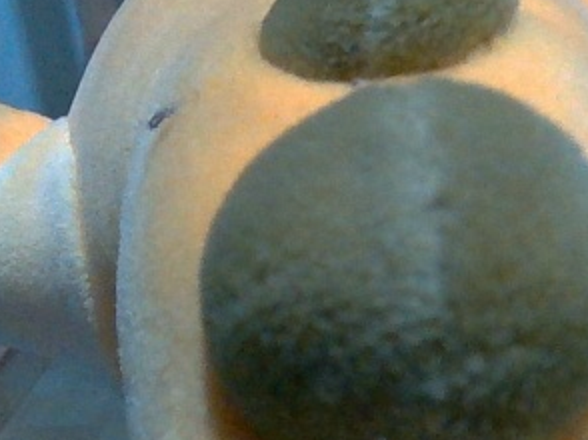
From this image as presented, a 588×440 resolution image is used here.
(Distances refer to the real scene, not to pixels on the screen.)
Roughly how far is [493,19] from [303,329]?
3.1 centimetres

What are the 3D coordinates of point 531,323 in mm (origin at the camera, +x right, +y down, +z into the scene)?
(14, 6, 48)

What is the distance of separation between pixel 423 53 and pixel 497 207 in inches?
0.63

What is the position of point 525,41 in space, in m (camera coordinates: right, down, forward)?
(0.019, -0.015, 0.065)

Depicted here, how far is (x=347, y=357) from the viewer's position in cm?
4.8

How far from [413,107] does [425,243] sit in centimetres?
1.1

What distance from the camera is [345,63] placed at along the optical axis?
0.061 meters

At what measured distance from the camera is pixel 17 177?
0.385 feet

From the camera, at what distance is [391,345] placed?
0.153ft

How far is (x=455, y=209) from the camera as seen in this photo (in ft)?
0.160

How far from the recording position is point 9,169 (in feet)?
0.392

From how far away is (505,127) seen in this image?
5.4 cm

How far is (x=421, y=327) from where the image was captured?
46 millimetres

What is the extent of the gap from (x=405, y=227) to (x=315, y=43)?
0.069 ft

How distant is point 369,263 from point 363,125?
1.1 cm

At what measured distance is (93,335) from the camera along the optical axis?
111mm

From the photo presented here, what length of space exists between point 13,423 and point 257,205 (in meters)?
1.101

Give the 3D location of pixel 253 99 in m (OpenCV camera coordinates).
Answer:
(-0.003, -0.010, 0.065)
